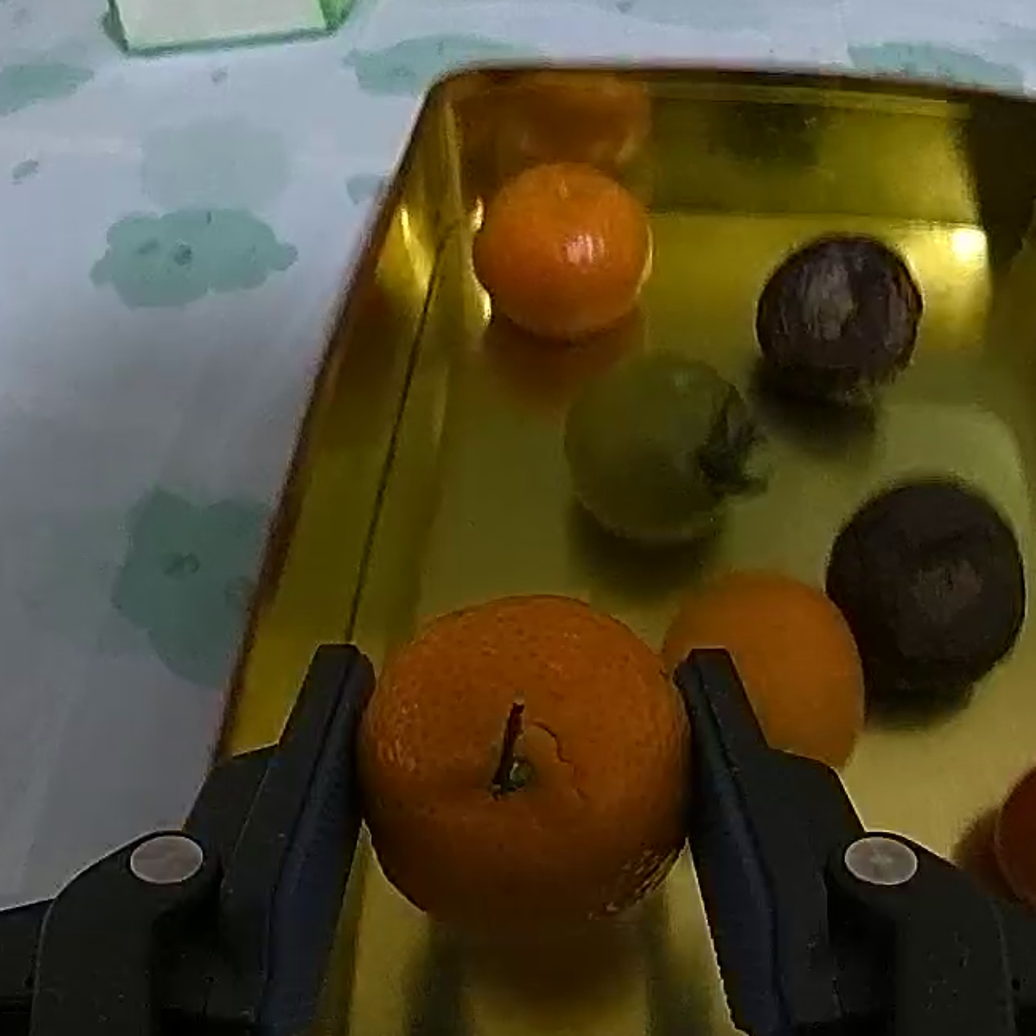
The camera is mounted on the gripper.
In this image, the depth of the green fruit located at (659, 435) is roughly 18cm.
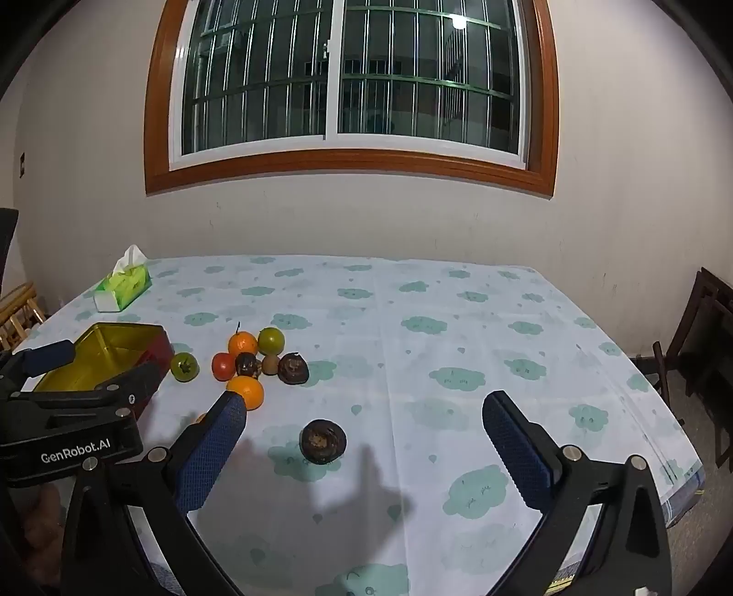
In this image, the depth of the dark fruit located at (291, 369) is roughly 30cm.
